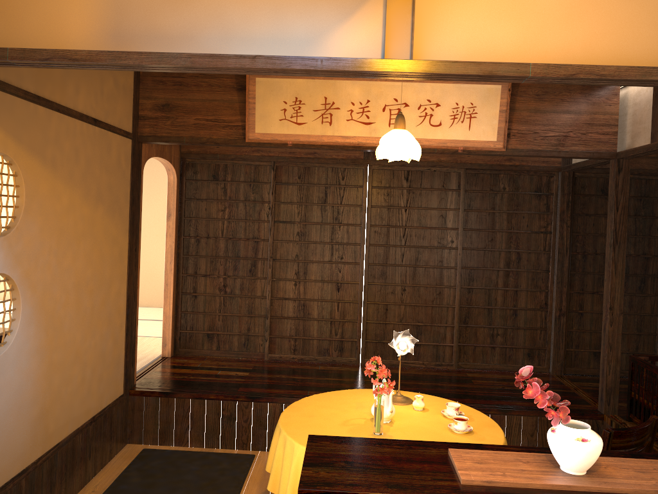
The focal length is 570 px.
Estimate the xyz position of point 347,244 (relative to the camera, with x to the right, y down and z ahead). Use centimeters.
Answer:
(18, 14, 569)

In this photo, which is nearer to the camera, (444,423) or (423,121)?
(444,423)

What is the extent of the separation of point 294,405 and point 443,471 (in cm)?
166

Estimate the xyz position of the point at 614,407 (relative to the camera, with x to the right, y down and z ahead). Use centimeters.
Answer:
(224, 138, 446)

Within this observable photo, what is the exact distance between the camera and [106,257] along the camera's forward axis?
4089mm

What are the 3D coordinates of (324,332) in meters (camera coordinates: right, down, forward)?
(-0.05, 1.03, 5.73)

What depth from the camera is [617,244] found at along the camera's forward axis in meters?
4.44

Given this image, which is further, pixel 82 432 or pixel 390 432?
pixel 82 432

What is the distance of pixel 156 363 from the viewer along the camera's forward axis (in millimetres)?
5483

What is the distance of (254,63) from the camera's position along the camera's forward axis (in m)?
2.17

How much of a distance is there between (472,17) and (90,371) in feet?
10.8

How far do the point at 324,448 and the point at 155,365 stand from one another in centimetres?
354

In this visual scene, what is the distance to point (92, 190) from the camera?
12.6 feet

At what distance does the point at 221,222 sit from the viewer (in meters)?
5.79

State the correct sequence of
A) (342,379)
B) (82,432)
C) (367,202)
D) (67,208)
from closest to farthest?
(67,208) → (82,432) → (342,379) → (367,202)

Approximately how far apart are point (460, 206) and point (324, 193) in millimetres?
1351

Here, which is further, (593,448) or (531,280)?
(531,280)

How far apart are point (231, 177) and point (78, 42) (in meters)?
3.50

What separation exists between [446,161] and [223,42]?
3.72 m

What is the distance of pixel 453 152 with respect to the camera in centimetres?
448

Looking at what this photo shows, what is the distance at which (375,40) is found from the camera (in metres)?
2.25

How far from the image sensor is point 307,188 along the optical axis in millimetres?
5711

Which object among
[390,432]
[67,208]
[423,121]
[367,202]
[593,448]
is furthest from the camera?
[367,202]
